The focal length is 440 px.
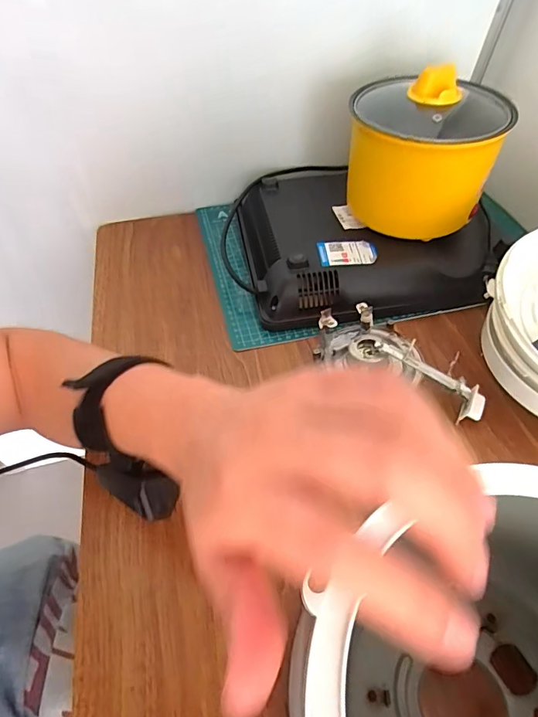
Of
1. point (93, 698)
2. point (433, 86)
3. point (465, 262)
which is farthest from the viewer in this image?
point (465, 262)

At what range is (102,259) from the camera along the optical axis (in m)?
0.591

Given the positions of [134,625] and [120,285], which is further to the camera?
[120,285]

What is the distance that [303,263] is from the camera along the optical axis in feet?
1.620

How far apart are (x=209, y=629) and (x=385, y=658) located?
12.2 centimetres

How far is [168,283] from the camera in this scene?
56.9 cm

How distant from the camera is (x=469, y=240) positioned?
1.741 ft

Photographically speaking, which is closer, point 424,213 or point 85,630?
point 85,630

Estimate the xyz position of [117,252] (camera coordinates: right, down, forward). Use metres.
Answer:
(-0.207, -0.145, 0.606)

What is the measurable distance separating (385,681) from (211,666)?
11.5 cm

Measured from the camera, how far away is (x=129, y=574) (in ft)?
1.118

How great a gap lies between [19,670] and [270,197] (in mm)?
569

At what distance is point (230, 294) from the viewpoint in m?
0.555

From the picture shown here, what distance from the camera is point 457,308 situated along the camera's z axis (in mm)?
528

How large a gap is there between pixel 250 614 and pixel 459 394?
0.328 metres

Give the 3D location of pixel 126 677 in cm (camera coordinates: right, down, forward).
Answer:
(-9.5, 21.3, 29.6)

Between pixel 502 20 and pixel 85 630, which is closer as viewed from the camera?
pixel 85 630

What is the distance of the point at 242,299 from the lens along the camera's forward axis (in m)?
0.549

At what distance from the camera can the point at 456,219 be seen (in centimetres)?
50.1

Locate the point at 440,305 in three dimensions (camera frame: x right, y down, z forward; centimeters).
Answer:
(20.4, -6.3, 52.8)

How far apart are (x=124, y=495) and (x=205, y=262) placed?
357mm

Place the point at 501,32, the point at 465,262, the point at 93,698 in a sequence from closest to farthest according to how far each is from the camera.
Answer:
the point at 93,698, the point at 465,262, the point at 501,32

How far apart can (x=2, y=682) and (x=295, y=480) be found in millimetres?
368
